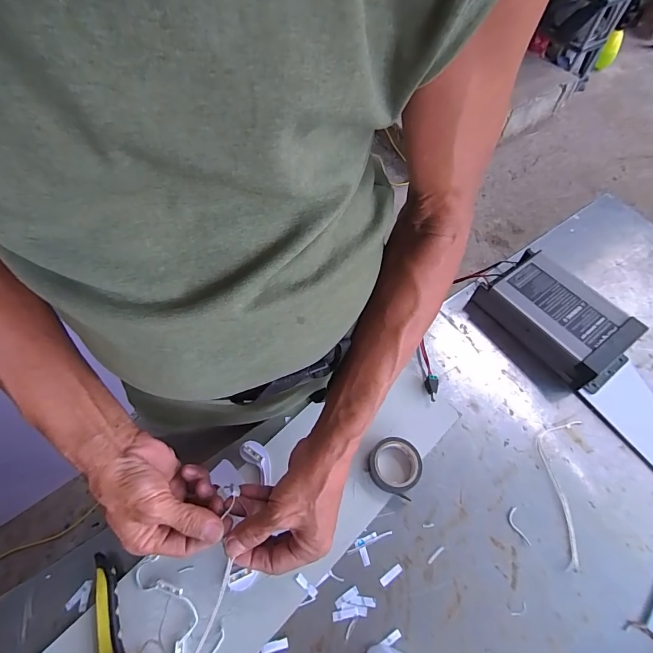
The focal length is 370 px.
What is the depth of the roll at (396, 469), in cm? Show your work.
Edge pixels: (369, 454), (420, 477)
True span ~ 6.4 cm
Span in the image = sqrt((420 - 369)**2 + (477 - 454)**2) = 56 px
Depth = focal length * true span / span in the image = 370 * 6.4 / 56 = 42.3 cm
